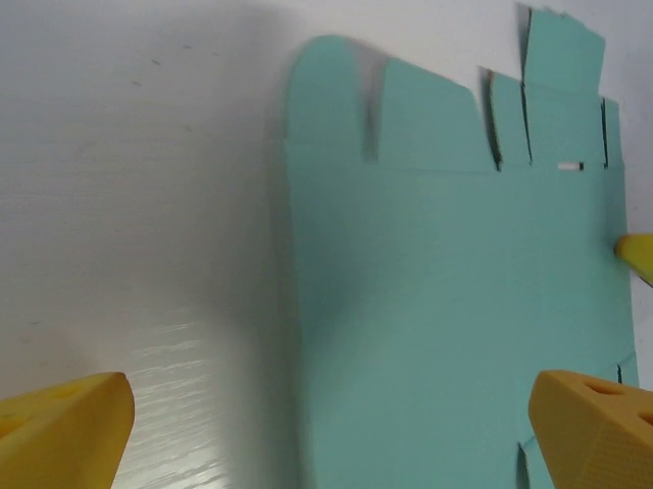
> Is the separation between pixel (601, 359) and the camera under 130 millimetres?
No
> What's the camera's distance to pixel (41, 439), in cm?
Pixel (41, 439) has a depth from the camera of 6.5 centimetres.
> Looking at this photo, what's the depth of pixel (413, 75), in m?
Measured from the camera, pixel (413, 75) is 0.170 metres away.
